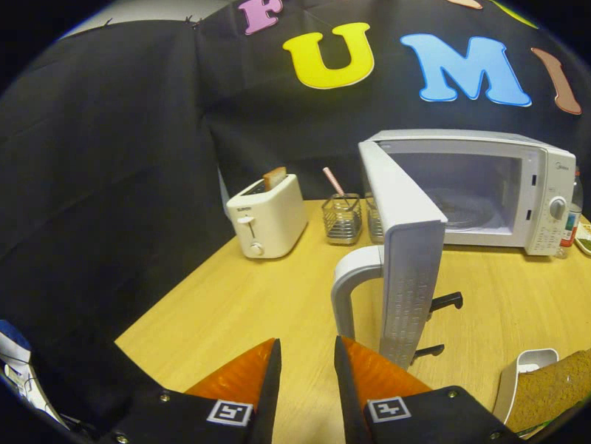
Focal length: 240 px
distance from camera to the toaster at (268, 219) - 50 cm
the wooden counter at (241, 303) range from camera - 42 cm
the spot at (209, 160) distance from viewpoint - 89 cm
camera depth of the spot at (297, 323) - 35 cm
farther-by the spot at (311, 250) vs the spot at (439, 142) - 23 cm
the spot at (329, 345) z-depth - 29 cm
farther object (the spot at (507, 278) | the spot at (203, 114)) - The spot at (203, 114)
